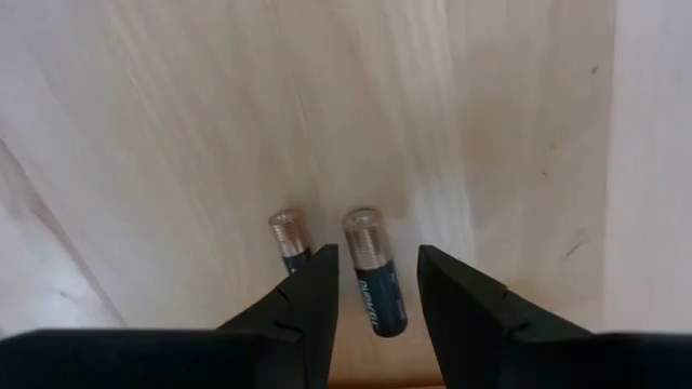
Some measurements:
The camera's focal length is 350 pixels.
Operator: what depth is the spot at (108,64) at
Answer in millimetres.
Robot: Approximately 99 mm.
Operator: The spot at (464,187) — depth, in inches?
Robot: Somewhere near 4.7 in.
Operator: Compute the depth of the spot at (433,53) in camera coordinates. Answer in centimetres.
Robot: Roughly 10.1 cm from the viewpoint.
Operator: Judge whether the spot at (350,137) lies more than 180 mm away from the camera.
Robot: No.
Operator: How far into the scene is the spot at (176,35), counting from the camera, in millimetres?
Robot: Estimated at 97 mm.
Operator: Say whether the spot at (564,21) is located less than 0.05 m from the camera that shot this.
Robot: No.
